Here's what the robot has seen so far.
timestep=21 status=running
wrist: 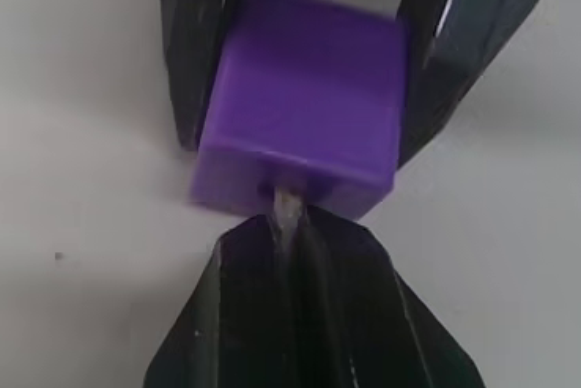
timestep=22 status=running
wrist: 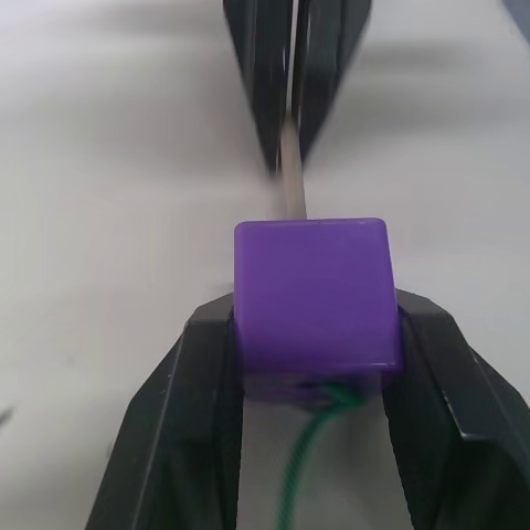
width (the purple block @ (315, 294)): 1 inch
